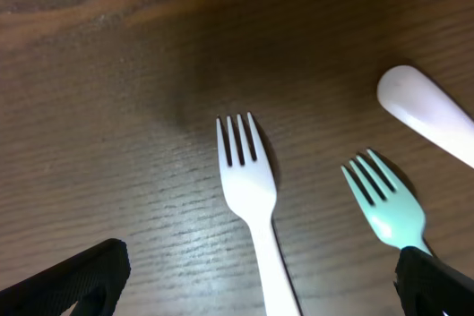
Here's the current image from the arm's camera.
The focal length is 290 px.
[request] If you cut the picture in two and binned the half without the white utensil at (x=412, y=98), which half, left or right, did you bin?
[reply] left
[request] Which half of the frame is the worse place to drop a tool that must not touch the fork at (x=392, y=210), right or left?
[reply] right
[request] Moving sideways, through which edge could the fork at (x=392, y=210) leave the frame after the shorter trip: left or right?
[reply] right
